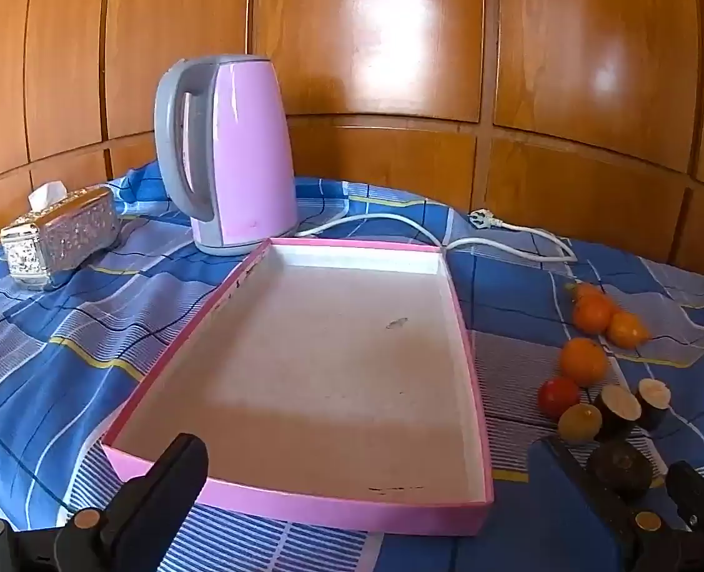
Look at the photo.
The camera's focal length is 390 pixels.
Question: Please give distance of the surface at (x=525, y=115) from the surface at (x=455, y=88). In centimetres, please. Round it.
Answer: 11 cm.

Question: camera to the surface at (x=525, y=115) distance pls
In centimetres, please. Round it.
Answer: 50 cm.

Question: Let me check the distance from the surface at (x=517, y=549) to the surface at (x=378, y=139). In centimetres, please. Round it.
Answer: 57 cm.

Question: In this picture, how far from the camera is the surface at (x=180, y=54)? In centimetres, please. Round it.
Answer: 57 cm.

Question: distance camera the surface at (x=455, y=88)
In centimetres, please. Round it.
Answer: 51 cm.

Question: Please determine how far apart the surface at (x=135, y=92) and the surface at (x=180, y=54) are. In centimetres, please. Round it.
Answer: 13 cm.

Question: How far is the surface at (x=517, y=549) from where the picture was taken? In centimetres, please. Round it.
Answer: 13 cm.

